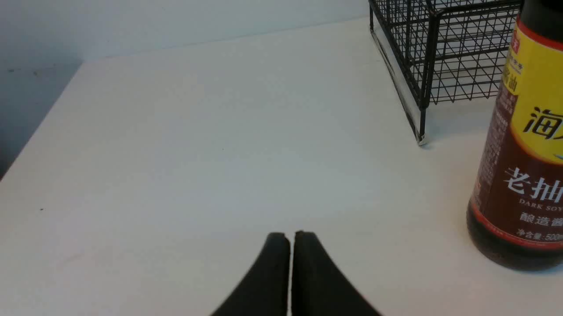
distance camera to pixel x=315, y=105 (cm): 40.5
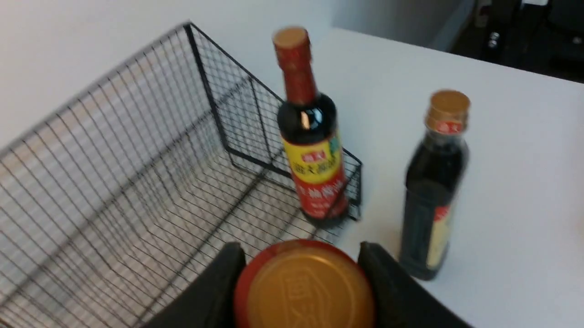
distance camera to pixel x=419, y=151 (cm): 39.8
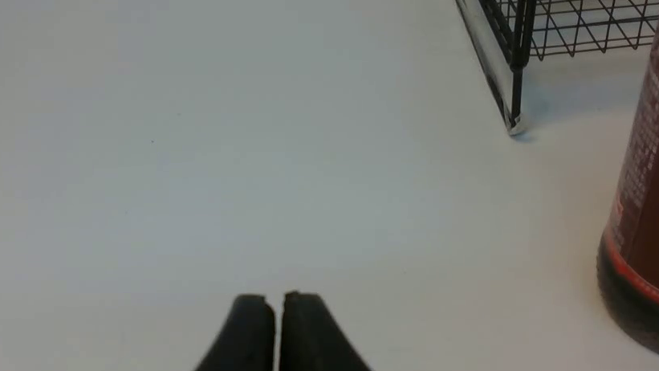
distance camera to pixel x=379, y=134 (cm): 35.5
